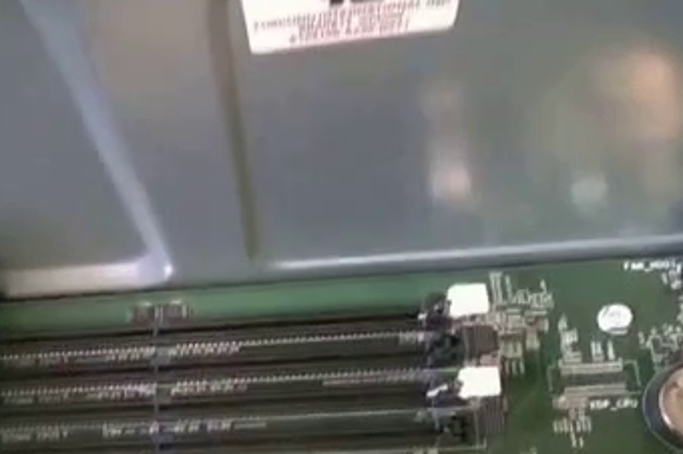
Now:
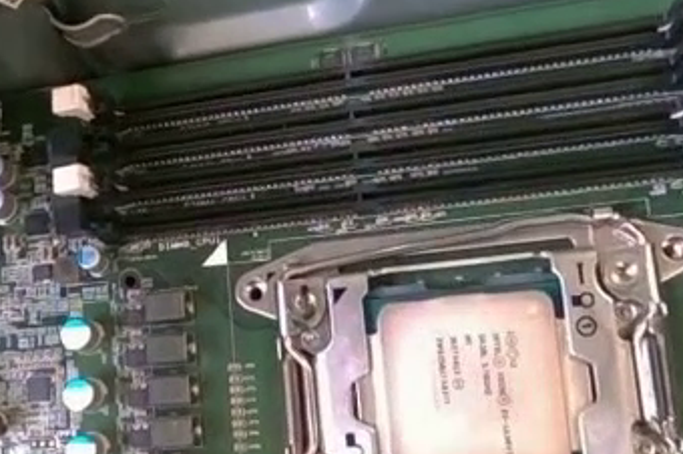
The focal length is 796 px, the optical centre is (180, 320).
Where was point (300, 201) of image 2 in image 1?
[105, 445]
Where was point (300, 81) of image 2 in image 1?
[115, 333]
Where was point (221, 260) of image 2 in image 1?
out of view
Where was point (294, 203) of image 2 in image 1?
[100, 447]
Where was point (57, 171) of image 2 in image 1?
out of view
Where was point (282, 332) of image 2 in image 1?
out of view
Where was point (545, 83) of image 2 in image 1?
[325, 353]
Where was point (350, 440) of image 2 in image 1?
out of view
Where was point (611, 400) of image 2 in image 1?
out of view
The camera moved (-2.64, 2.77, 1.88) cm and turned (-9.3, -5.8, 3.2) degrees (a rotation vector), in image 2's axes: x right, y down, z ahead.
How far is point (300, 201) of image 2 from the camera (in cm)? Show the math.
In image 1: (105, 445)
Lens distortion: small
Without the rotation = (105, 445) rotated by (9.3, 5.8, -3.2) degrees = (190, 316)
Parallax in y = 316 - 201 = 115 px
Pixels from centre = 316 - 320 = -4 px
Depth = (focal length * move down - pixels from centre * move ahead) / parallax = (796 * 2.77 - (-4) * 1.88) / 115 = (2204.92 - (-7.52)) / 115 = 2212.44 / 115 = 19.2 cm
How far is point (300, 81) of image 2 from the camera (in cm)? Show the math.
In image 1: (115, 333)
Lens distortion: small
Without the rotation = (115, 333) rotated by (9.3, 5.8, -3.2) degrees = (193, 204)
Parallax in y = 204 - 81 = 123 px
Pixels from centre = 204 - 320 = -116 px
Depth = (focal length * move down - pixels from centre * move ahead) / parallax = (796 * 2.77 - (-116) * 1.88) / 123 = (2204.92 - (-218.08)) / 123 = 2423 / 123 = 19.7 cm
